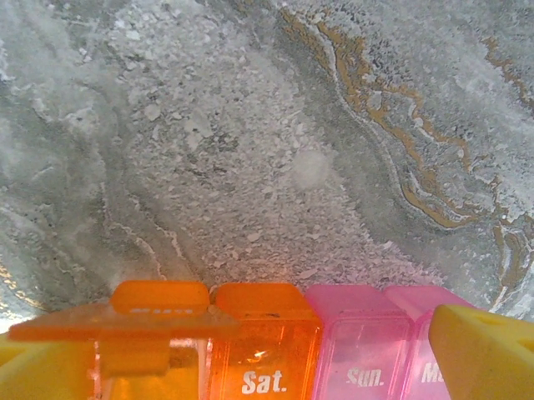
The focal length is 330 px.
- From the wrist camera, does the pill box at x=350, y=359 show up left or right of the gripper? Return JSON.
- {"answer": "right"}
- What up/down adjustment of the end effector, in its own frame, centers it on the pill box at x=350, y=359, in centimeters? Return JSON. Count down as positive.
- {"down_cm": 0.7}
